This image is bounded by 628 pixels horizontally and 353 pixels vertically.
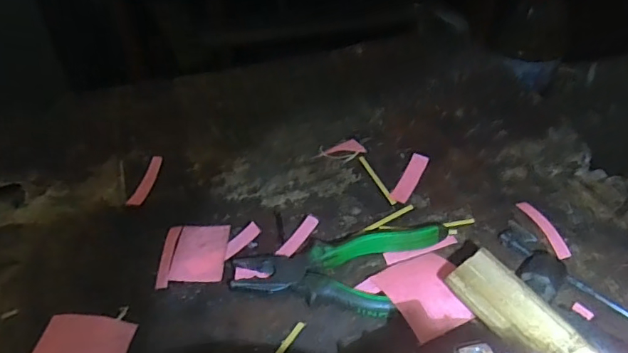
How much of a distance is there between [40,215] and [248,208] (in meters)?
0.205

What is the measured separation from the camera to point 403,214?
0.488m

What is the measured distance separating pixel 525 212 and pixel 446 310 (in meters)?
0.155

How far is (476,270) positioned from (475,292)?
0.019 m

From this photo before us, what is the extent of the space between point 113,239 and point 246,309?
0.500 feet

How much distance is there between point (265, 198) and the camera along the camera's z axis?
0.507 meters

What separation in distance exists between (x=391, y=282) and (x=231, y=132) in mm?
280

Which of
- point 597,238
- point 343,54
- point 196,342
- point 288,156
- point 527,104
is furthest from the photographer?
point 343,54

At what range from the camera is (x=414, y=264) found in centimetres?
43.4

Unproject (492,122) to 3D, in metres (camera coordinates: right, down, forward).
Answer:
(0.213, -0.065, 0.586)

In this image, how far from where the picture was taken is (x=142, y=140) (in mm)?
570

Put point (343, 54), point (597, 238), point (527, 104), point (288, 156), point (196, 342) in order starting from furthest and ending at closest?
point (343, 54) → point (527, 104) → point (288, 156) → point (597, 238) → point (196, 342)

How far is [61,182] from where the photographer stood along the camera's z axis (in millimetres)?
522

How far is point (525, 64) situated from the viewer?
59.27 inches

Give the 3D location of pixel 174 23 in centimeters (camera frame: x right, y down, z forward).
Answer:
(-38.8, -42.3, 135.9)

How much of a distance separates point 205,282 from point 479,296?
229 millimetres

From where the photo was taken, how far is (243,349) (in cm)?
38.9

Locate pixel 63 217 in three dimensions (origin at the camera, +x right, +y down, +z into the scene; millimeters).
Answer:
(-248, 40, 485)

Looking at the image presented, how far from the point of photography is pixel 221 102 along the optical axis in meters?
0.634

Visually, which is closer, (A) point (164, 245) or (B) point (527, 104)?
(A) point (164, 245)

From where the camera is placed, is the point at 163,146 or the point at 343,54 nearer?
the point at 163,146

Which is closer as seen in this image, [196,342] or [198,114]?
[196,342]

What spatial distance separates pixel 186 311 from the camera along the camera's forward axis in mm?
413
